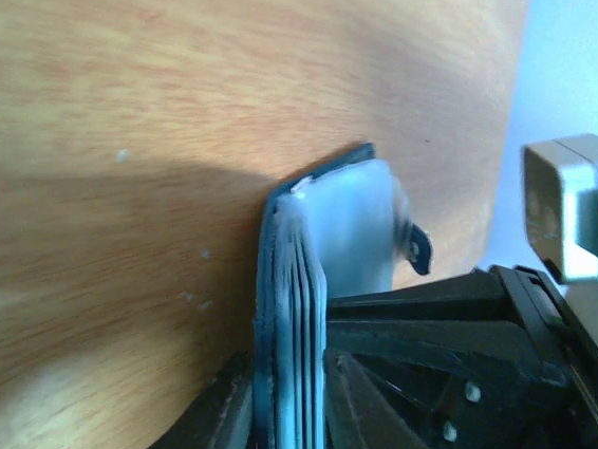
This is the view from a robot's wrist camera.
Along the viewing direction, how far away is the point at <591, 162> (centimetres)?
11.9 centimetres
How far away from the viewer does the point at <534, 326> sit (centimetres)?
14.0 centimetres
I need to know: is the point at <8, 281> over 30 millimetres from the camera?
yep
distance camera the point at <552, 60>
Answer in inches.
23.4 inches
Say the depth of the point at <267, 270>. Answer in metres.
0.113 metres
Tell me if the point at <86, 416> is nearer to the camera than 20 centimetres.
yep
